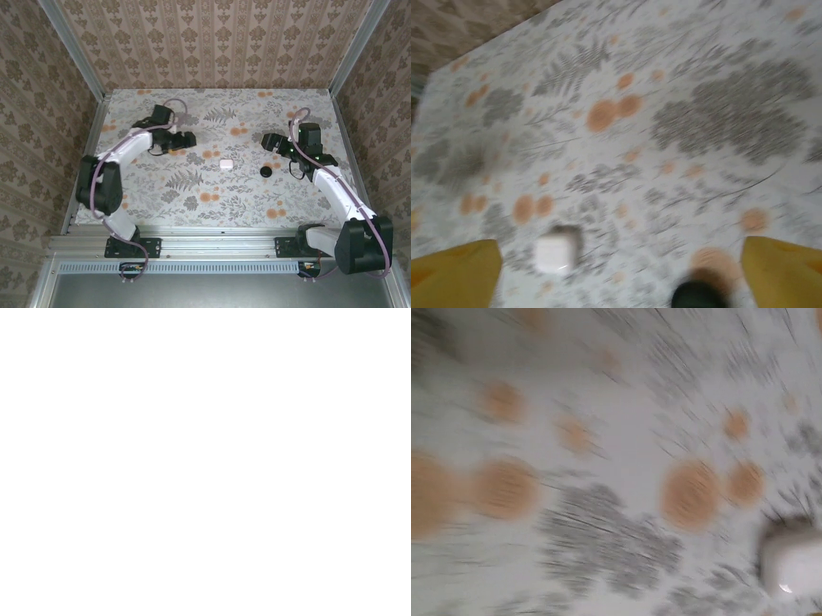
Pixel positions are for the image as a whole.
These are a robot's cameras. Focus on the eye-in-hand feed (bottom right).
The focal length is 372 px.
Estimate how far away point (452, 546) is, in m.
0.166
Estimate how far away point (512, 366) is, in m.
0.168
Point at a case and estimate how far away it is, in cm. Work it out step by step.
Location: (797, 561)
Opposite edges: (798, 530), (798, 596)
Size in pixels = 596 − 530 = 66 px
True size ≈ 4.4 cm
Depth = focal length × true size ÷ size in pixels = 372 × 4.4 ÷ 66 = 24.8 cm
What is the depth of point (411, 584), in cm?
16.0
